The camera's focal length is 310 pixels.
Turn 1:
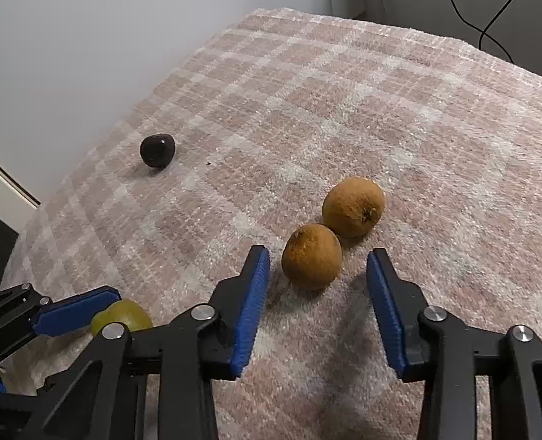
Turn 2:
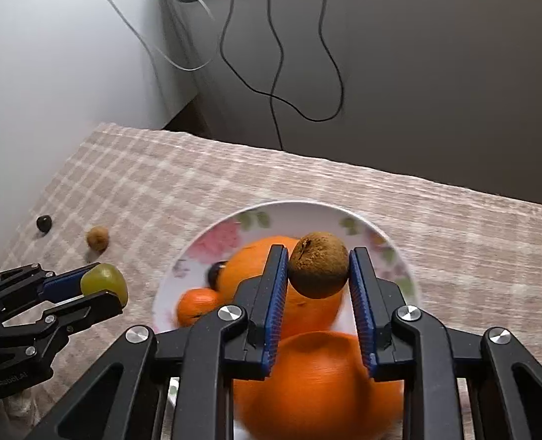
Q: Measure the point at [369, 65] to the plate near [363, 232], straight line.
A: 0.382 metres
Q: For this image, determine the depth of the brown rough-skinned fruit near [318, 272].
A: 0.113 metres
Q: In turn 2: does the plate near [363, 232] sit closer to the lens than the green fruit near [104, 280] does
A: no
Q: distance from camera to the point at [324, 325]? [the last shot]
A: 0.159 metres
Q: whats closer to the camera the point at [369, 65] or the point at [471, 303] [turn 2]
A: the point at [471, 303]
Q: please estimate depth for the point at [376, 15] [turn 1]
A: 0.466 metres
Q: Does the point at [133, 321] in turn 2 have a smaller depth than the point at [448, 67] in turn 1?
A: no
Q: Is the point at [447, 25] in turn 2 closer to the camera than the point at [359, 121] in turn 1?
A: no
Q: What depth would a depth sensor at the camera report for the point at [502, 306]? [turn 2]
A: 0.167 metres
